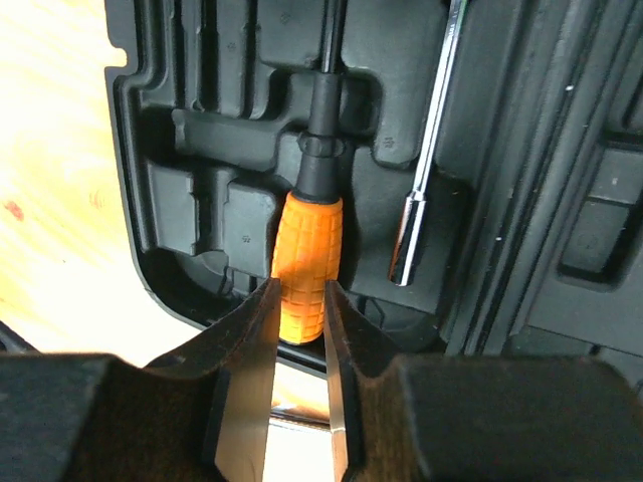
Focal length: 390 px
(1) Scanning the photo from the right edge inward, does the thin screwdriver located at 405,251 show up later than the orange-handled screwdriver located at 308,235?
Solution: no
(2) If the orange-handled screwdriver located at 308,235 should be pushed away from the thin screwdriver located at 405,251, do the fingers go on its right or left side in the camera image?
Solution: right
